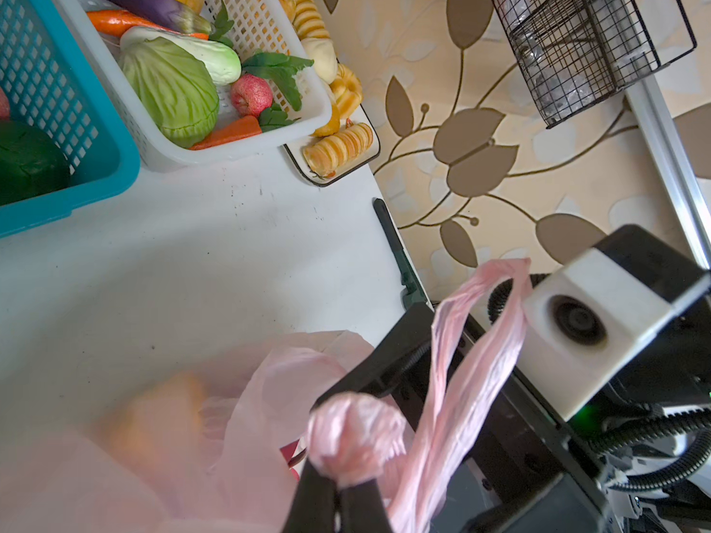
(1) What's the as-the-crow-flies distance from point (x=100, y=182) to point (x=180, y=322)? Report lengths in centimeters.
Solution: ~15.8 cm
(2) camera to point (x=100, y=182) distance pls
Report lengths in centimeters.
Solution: ~22.1 cm
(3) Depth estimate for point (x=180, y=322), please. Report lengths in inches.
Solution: ~13.0 in
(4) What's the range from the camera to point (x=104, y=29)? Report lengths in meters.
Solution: ~0.329 m
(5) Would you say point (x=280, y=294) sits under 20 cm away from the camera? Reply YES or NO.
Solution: NO
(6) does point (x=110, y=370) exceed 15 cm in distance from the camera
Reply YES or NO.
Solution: YES
